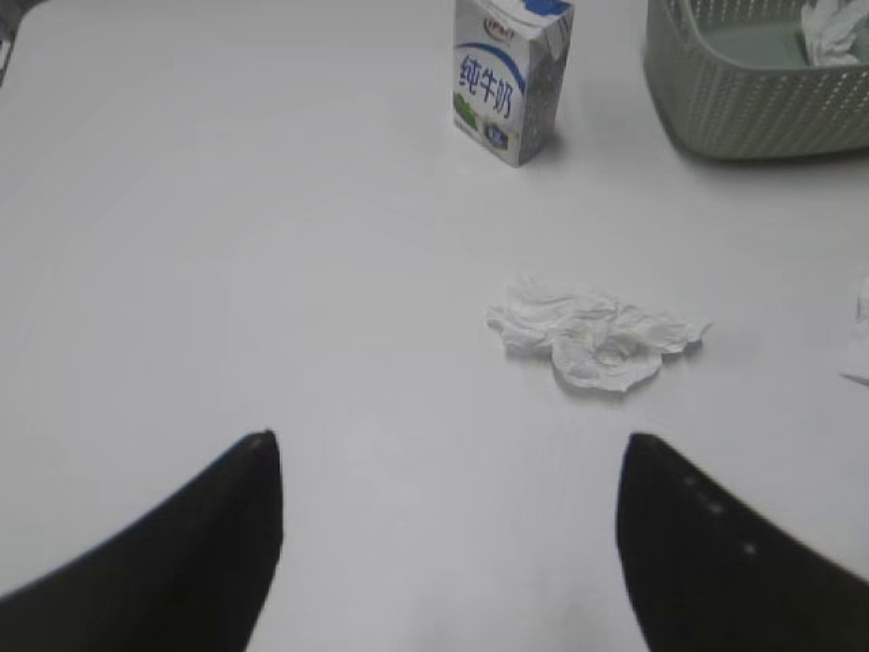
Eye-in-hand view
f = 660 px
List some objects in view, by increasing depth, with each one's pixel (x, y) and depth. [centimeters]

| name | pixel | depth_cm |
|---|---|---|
| crumpled white tissue | [594, 340] | 37.6 |
| green plastic basket | [731, 79] | 38.1 |
| milk carton | [511, 56] | 39.8 |
| crumpled white tissue | [828, 27] | 47.9 |

